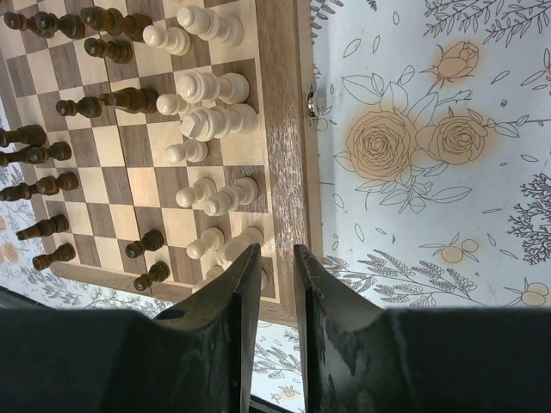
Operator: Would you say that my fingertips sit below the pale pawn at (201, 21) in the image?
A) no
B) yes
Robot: B
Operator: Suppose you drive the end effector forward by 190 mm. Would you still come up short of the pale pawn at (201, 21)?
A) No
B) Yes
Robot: A
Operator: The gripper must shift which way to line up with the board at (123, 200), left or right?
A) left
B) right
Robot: A
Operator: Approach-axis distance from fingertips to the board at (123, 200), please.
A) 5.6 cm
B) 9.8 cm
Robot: B
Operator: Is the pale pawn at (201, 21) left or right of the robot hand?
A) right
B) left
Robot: B
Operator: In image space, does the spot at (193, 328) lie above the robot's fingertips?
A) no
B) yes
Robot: A
